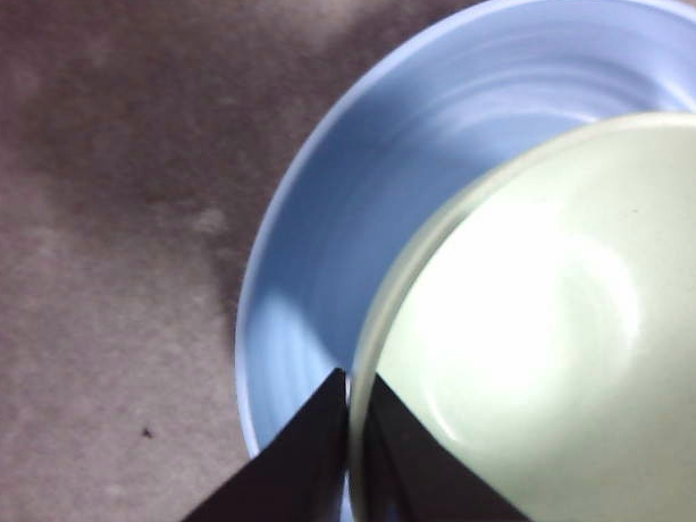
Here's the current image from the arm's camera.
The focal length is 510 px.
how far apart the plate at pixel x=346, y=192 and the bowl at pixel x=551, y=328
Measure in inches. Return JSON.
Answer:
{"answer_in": 3.4}
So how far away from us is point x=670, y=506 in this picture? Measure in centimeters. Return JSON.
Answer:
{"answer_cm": 15.7}
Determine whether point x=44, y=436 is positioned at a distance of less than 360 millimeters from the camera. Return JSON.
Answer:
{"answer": true}
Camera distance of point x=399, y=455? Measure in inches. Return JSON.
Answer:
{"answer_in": 3.2}
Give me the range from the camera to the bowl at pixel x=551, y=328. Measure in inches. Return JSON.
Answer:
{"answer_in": 6.9}
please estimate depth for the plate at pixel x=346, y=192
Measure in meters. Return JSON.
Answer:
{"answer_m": 0.153}
